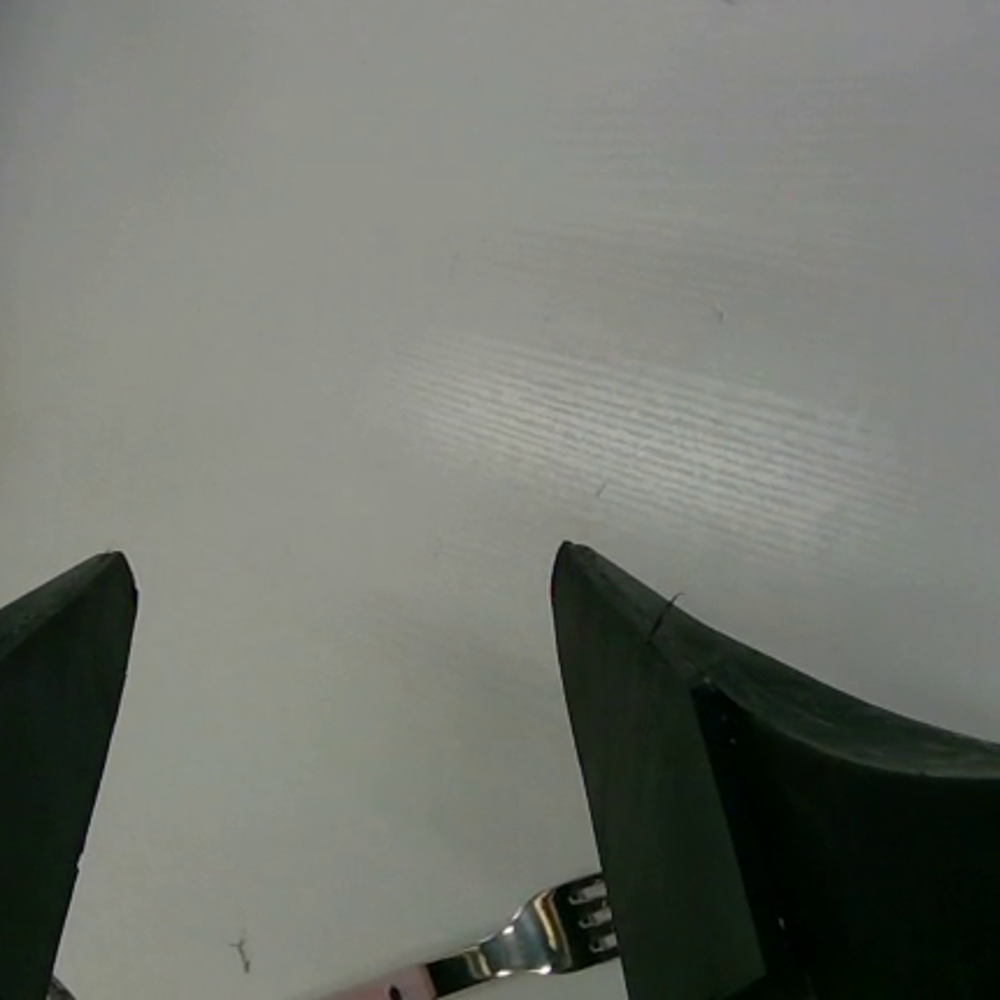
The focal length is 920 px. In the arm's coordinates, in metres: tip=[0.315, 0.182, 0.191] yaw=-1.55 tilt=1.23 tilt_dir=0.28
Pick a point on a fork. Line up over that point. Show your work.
Fork: pixel (563, 931)
Spot straight below the gripper: (673, 626)
Error right in the picture ≈ -0.043 m
Error up in the picture ≈ -0.089 m
Picture right, in the arm's axes = (cos(yaw), sin(yaw)) = (cos(-1.55), sin(-1.55)) = (0.021, -1.000)
Picture up, in the arm's axes = (-sin(yaw), cos(yaw)) = (1.000, 0.021)
Move = error right × picture right + error up × picture up = -0.043 × (0.021, -1.000) + (-0.089) × (1.000, 0.021) = (-0.090, 0.041) m
Goal = tip + move = (0.315, 0.182) + (-0.090, 0.041) = (0.225, 0.223) m
Length of the move = √((-0.090)² + 0.041²) = 0.099 m
Lined up before moving (within 0.02 m)? 0.099 ≥ 0.02, so no
